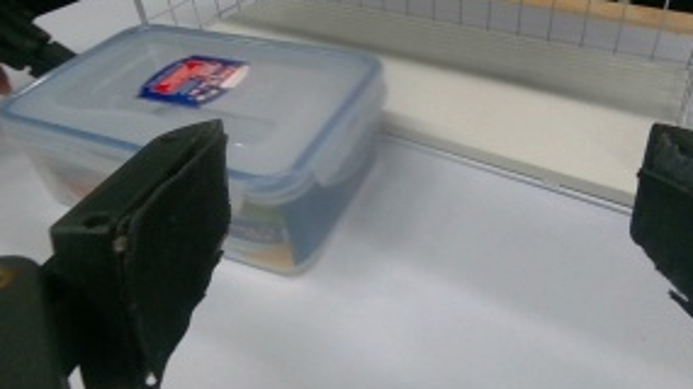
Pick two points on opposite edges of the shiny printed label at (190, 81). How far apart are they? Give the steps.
Physical span ≈ 5.5 cm
Edge pixels: (147, 81), (239, 81)
Span in the image = 239 - 147 = 92 px
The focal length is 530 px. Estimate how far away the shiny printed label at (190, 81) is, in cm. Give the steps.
Depth = focal length · physical span / span in the image = 530 · 5.5 / 92 = 31.7 cm
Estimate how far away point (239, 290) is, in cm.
26.1
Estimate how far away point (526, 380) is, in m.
0.22
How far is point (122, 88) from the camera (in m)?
0.30
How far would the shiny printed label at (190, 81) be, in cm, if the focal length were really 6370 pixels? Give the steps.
Depth = focal length · physical span / span in the image = 6370 · 5.5 / 92 = 380.8 cm
